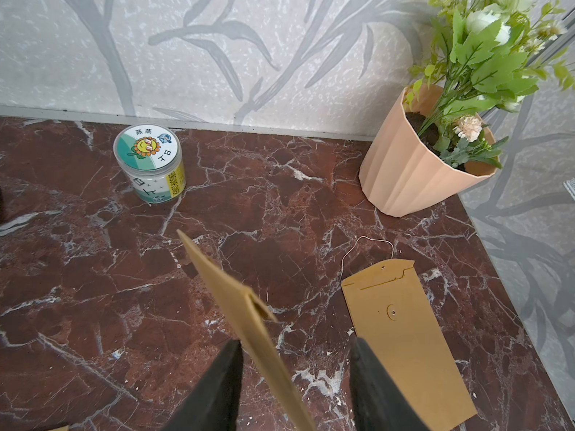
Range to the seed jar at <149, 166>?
34.0 cm
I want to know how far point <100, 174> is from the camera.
40.6 cm
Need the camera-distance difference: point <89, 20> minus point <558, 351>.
-14.9 cm
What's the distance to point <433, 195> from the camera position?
42.8 cm
